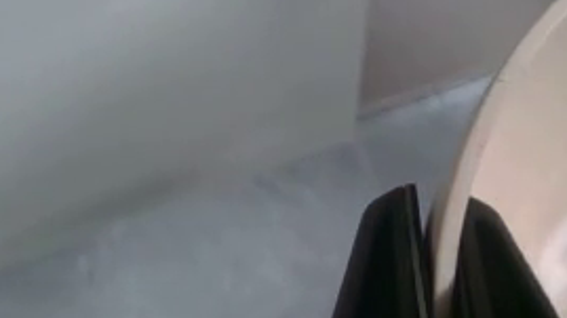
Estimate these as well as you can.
So how far is the surface at (x=112, y=291) from the surface at (x=218, y=81)? Tell me briefly. It's about 36.6 centimeters.
As seen in the photo, which lies farther from the camera: the surface at (x=405, y=93) or the surface at (x=565, y=247)? Tell me briefly. I think the surface at (x=405, y=93).
The surface at (x=152, y=268) or the surface at (x=218, y=81): which one is farther away from the camera? Tell me briefly. The surface at (x=152, y=268).
How much distance separates the camera from the surface at (x=359, y=175)? Tell me briefly. It's 73.6 centimeters away.
Can you measure the surface at (x=152, y=268) to the surface at (x=123, y=260)? Tell me briefly. Somewhere around 3.1 centimeters.
Estimate the distance between the camera and the surface at (x=123, y=260). Tell me briefly. The depth is 72.2 centimeters.
How far does the surface at (x=359, y=175) sit from the surface at (x=405, y=93)? Tell me briefly. Somewhere around 13.7 centimeters.
How far away from the viewer does the surface at (x=112, y=291) sit? Tell me briefly. The depth is 71.4 centimeters.
